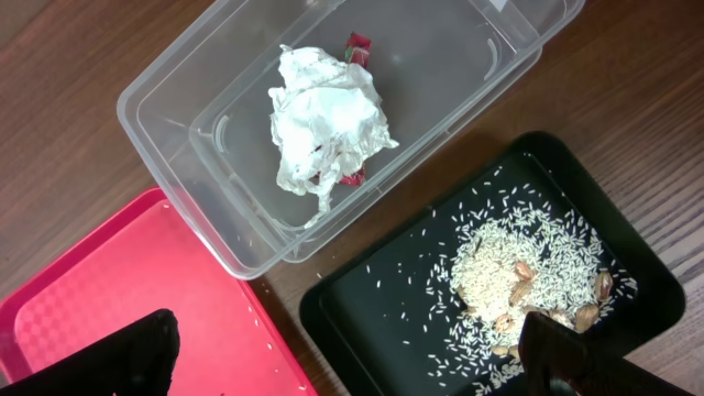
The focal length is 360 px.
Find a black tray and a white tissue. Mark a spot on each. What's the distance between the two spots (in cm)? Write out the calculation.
Black tray: at (358, 330), depth ≈ 34.9 cm
White tissue: at (328, 117), depth ≈ 31.2 cm
Difference in the image plane ≈ 20.2 cm
Depth difference = 34.9 − 31.2 = 3.7 cm
Distance = √(difference in the image plane² + depth difference²) = √(20.2² + 3.7²) = 20.5 cm
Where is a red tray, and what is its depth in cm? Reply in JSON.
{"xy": [140, 267], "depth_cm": 38.6}
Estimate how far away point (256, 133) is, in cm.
37.0
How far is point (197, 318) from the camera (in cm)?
37.4
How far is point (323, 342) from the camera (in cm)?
34.1
